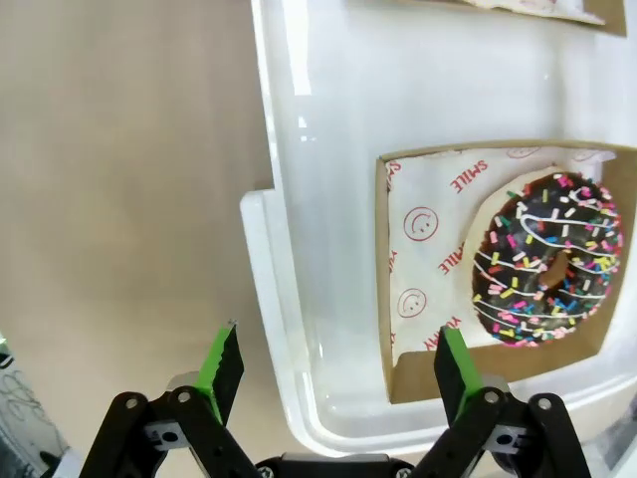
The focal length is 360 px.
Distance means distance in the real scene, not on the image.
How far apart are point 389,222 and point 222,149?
88 millimetres

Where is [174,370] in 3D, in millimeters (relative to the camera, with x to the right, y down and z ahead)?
(-99, 83, 216)

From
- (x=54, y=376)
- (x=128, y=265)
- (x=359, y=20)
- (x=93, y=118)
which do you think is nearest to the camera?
(x=359, y=20)

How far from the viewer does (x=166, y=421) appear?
0.085 metres

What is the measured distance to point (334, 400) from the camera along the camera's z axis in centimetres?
21.7

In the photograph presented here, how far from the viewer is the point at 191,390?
95mm

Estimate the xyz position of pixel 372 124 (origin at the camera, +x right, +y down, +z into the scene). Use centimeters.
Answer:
(2.2, -5.4, 15.5)

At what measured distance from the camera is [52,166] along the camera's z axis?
0.542 ft

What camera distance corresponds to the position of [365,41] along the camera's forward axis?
13.9 cm

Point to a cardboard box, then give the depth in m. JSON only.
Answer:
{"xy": [428, 249], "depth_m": 0.179}

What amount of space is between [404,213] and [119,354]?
8.02 inches

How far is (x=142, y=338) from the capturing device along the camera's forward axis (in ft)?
0.678

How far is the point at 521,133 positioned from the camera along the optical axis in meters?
0.157

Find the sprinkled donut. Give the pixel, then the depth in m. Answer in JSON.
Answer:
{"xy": [545, 258], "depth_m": 0.140}

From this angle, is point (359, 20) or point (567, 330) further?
point (567, 330)

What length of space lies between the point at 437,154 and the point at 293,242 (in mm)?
79

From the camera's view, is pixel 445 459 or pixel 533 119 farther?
pixel 533 119

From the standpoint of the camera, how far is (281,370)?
181 mm

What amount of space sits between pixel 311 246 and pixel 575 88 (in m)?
0.166
